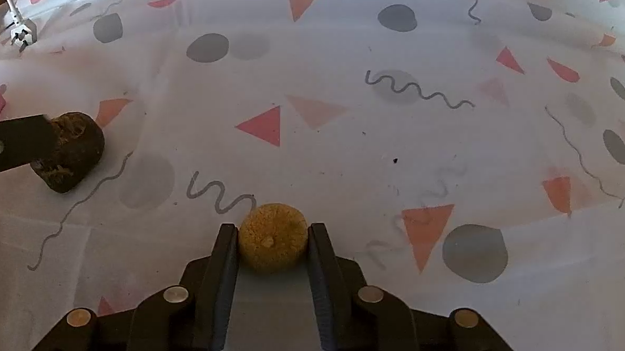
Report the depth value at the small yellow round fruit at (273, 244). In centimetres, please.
10.6 cm.

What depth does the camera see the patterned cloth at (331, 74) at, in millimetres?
188 mm.

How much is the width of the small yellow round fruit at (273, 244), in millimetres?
24 mm.

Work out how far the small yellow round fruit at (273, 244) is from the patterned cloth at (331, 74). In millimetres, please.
118 mm.

